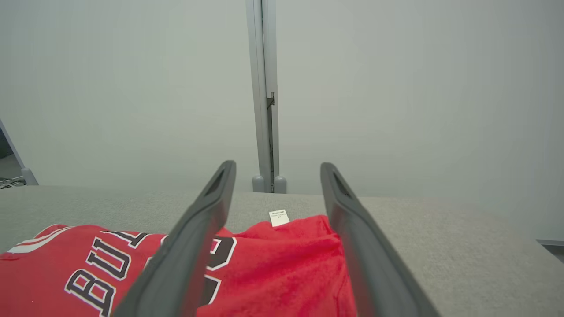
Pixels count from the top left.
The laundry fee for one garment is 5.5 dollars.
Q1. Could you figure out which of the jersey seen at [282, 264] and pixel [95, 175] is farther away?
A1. pixel [95, 175]

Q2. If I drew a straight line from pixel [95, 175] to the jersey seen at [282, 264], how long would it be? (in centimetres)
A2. 89.1 cm

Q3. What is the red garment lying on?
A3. The red garment is lying on a grey, speckled surface.

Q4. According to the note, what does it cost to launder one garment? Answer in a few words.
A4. 5.5 dollars

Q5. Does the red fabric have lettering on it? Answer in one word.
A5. Yes

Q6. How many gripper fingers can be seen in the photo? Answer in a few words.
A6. Two gripper fingers

